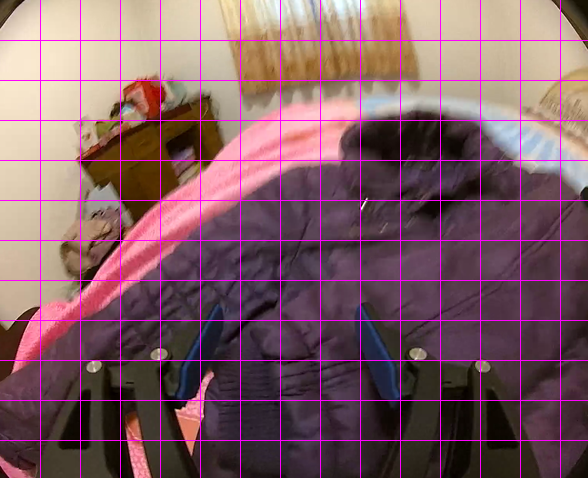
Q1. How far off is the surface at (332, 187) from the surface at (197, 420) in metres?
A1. 0.268 metres

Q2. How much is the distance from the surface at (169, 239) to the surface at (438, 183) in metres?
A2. 0.344 metres

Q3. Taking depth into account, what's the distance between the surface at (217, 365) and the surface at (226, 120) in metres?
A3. 2.211 metres

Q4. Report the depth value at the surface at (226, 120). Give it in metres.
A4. 1.939 metres

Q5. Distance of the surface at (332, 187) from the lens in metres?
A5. 0.278 metres

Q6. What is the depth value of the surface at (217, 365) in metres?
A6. 0.142 metres

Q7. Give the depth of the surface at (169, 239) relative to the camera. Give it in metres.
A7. 0.281 metres

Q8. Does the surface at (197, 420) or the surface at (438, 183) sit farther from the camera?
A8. the surface at (438, 183)

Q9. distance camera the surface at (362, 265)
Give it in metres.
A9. 0.193 metres

